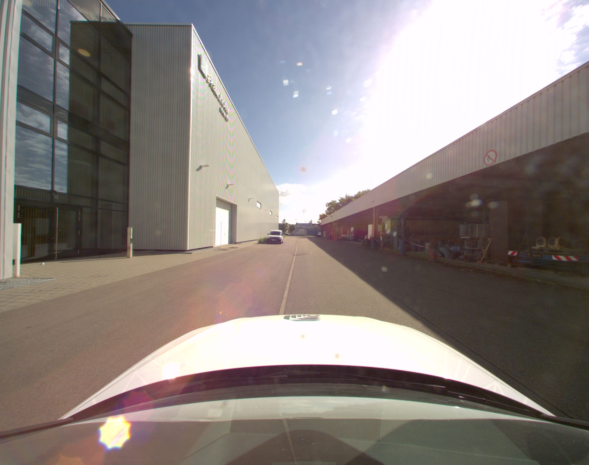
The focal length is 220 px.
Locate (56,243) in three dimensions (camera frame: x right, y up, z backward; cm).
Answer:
(-1076, -55, -978)

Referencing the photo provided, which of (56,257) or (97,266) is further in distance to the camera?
(56,257)

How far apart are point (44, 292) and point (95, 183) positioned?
12.5 meters

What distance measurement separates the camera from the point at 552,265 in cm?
758

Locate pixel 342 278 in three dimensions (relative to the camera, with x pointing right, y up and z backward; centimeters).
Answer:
(143, -154, -723)

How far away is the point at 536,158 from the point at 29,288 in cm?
2006

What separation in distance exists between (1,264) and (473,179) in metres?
22.0

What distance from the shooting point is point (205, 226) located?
55.0ft

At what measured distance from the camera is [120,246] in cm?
1395

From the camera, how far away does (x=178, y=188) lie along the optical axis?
14.0 m

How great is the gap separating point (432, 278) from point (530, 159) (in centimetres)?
1030

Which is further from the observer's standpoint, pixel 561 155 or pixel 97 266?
pixel 561 155

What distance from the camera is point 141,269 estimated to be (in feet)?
25.9

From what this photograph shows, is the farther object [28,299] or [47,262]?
[47,262]

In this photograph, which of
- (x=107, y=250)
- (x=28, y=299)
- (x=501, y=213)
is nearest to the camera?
(x=28, y=299)

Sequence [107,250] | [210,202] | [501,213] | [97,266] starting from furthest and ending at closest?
[210,202] → [107,250] → [501,213] → [97,266]

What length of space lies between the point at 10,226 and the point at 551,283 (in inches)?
553

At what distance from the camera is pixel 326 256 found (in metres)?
13.9

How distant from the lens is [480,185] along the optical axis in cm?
1676

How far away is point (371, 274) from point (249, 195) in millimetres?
25560

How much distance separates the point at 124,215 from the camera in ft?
45.9

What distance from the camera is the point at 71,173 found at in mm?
14045

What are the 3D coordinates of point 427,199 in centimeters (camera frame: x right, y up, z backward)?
(1400, 340, -2389)
